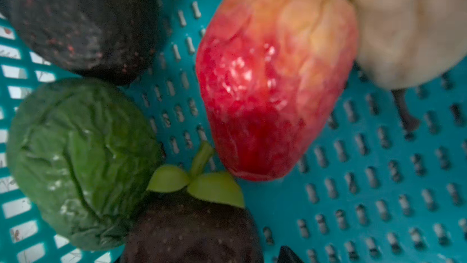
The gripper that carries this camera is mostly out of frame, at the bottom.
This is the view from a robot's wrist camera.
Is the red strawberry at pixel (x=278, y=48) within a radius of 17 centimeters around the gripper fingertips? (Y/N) Y
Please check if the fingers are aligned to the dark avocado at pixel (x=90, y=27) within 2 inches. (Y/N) N
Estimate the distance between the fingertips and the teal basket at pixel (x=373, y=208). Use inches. Distance is 3 inches.
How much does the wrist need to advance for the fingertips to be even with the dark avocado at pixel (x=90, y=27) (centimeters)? 2 centimeters or so.
